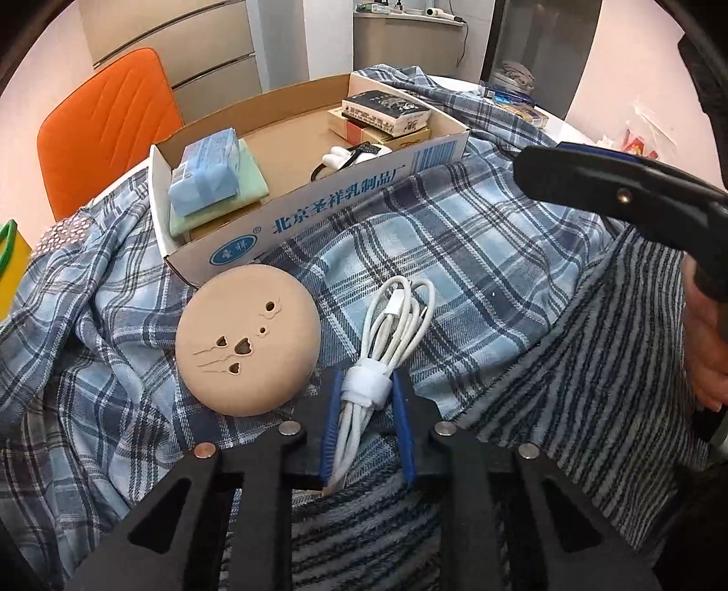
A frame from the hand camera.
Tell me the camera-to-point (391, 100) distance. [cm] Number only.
19.4
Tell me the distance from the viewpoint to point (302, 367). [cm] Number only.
12.2
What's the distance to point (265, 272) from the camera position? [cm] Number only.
14.4
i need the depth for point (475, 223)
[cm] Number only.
18.9
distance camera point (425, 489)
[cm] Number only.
6.4
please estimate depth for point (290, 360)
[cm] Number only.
12.1
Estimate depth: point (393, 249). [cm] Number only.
17.5
